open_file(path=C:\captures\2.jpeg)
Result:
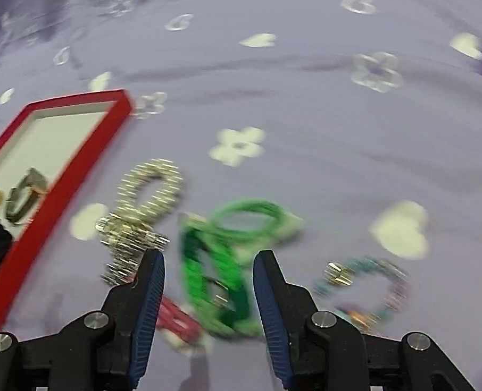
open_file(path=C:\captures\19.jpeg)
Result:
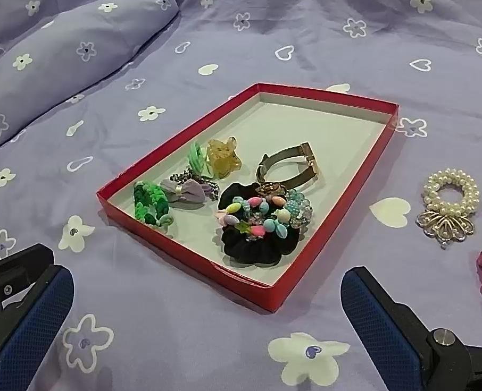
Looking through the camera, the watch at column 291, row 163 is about 0.34 meters away.
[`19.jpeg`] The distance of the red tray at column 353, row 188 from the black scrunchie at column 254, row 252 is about 0.10 meters.
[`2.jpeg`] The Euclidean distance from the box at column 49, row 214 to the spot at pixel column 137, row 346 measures 0.24 meters.
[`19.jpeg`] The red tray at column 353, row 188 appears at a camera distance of 0.26 meters.
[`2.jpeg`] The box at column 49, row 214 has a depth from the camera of 0.26 meters.
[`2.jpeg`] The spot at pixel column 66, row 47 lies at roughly 0.48 meters from the camera.
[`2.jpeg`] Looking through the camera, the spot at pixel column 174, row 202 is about 0.25 meters away.
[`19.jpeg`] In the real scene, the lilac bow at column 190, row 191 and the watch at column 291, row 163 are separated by 0.11 meters, point to point.
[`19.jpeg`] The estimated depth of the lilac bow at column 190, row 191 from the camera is 0.30 meters.
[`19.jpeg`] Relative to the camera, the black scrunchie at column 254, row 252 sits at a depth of 0.24 meters.
